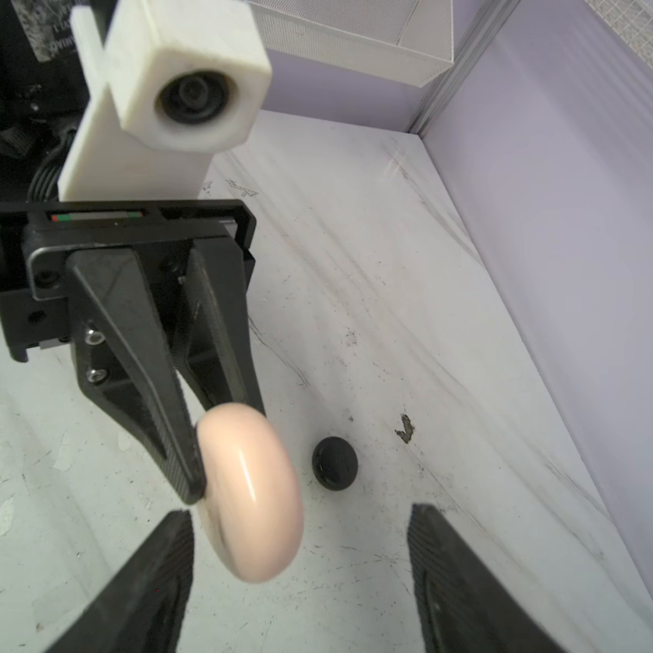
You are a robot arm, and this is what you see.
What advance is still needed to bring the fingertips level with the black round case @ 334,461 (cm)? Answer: 20.9 cm.
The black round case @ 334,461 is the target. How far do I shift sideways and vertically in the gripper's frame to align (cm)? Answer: 4.1 cm to the right, then 20.4 cm down.
